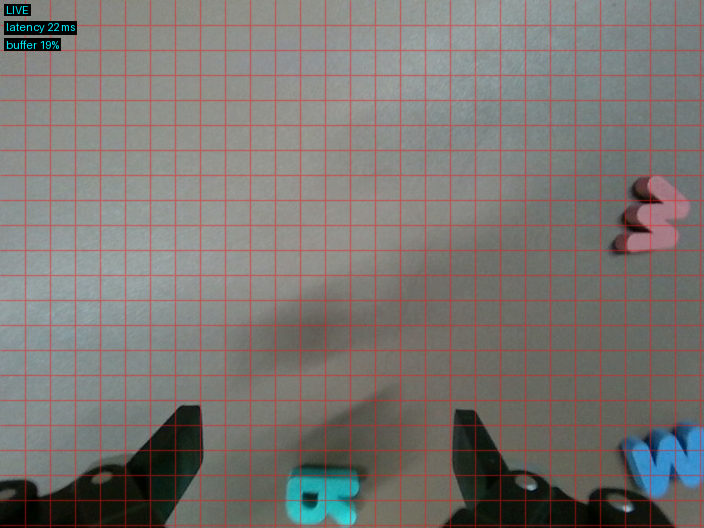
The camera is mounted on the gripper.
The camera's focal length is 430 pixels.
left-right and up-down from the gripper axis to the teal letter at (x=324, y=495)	left by 0 centimetres; down by 5 centimetres
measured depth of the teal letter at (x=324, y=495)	20 centimetres
